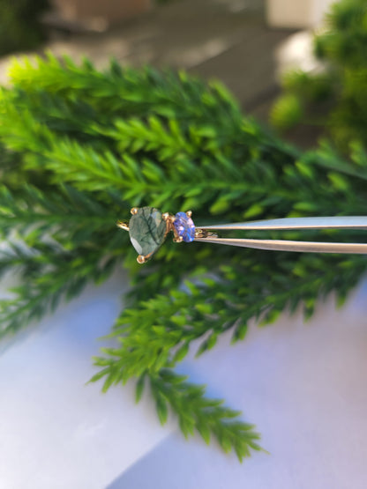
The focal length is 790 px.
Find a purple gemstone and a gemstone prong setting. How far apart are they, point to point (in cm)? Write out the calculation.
Purple gemstone: at (184, 226), depth ≈ 12.8 cm
Gemstone prong setting: at (156, 229), depth ≈ 12.7 cm
Gap in the image plane ≈ 0.5 cm
Depth gap = 12.8 - 12.7 = 0.1 cm
Total distance = sqrt(gap in the image plane^2 + depth gap^2) = sqrt(0.5^2 + 0.1^2) = 0.5 cm
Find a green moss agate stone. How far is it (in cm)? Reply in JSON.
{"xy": [146, 230], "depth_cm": 12.7}
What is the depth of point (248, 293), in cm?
14.2
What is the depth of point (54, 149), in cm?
14.0
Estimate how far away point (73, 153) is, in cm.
13.9
